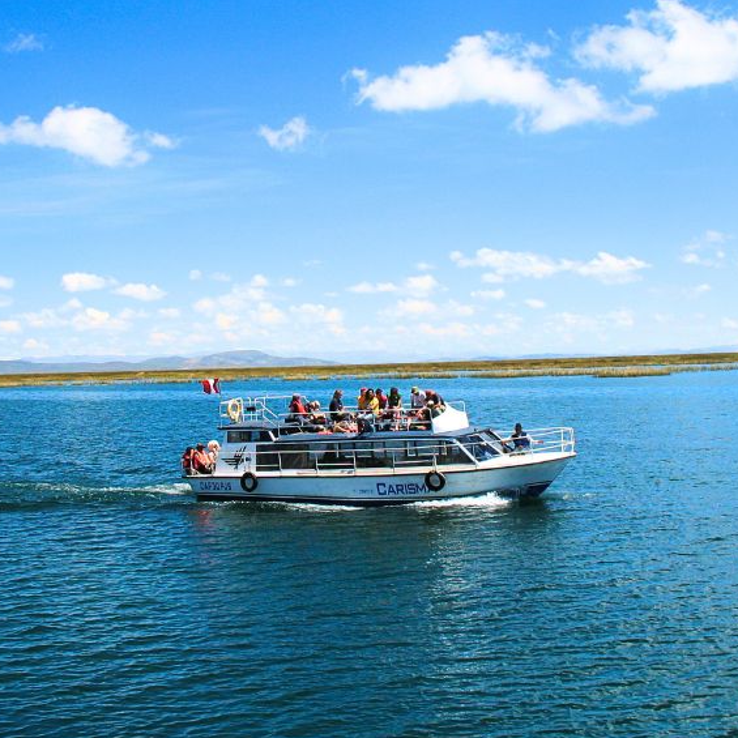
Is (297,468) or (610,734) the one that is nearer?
(610,734)

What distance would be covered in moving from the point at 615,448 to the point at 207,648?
145ft

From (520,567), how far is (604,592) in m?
3.63

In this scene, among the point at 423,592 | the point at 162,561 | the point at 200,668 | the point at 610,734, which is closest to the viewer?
the point at 610,734

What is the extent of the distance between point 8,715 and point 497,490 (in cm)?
2598

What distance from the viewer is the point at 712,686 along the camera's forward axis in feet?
60.0

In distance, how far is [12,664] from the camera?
805 inches

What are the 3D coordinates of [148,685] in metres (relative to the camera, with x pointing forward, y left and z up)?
(19.05, 5.04, -7.23)

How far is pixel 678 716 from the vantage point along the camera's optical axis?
670 inches

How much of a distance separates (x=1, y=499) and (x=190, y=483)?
31.2ft

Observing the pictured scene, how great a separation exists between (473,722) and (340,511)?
22318 mm

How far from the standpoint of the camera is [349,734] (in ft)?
54.0

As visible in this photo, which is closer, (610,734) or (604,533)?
(610,734)

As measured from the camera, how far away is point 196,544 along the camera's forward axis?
32790 mm

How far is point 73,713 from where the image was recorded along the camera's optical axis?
17725 mm

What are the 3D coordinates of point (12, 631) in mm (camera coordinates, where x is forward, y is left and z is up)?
(22718, 9713, -7160)

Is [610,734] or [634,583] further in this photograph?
[634,583]

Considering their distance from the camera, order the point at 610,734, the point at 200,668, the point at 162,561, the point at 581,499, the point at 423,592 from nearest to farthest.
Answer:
the point at 610,734 < the point at 200,668 < the point at 423,592 < the point at 162,561 < the point at 581,499

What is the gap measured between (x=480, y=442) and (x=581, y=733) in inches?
920

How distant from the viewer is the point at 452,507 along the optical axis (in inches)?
1514

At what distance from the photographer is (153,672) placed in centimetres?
1979

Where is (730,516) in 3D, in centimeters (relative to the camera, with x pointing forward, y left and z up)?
(3536, -1537, -628)

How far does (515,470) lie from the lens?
128 feet
